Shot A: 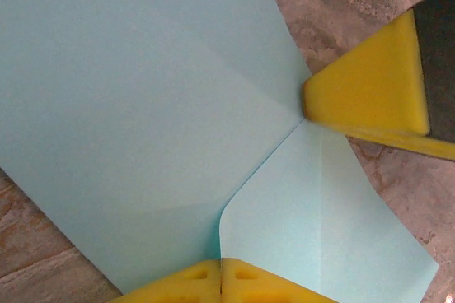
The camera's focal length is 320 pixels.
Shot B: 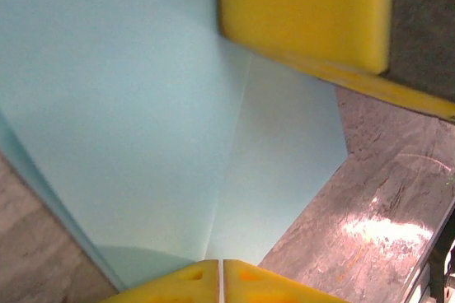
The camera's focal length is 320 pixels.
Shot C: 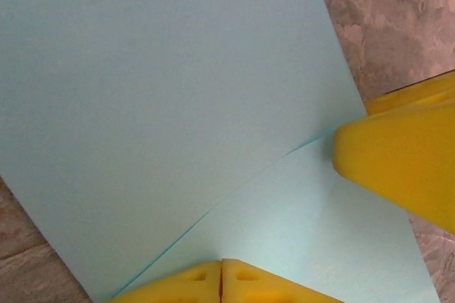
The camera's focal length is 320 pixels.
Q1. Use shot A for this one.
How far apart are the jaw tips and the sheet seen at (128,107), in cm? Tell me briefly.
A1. 5.4 cm, roughly.

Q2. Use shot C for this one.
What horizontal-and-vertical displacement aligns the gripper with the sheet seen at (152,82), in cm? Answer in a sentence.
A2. Slide 1.6 cm left and 5.5 cm up.

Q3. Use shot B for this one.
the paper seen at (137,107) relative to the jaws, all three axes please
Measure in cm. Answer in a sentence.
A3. The paper seen at (137,107) is 1.8 cm left, 5.1 cm up and 0.1 cm back.

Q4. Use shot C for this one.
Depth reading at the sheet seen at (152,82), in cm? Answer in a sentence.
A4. Its depth is about 7.4 cm.

